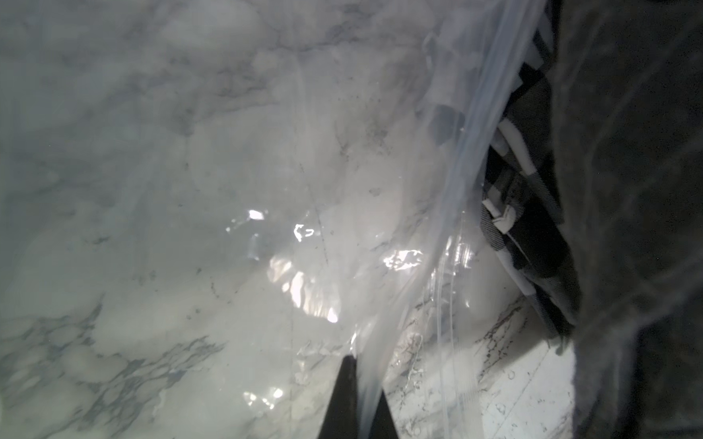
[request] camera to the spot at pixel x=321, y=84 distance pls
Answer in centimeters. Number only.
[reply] 13.7
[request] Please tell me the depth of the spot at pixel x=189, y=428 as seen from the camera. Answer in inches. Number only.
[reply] 5.3
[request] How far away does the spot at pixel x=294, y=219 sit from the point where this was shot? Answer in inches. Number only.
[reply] 5.5
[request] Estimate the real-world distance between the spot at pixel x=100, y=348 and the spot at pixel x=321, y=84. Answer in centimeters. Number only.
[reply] 15.8
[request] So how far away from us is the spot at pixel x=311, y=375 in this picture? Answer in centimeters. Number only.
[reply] 14.8
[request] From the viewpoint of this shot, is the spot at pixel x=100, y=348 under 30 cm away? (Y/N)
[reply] Y
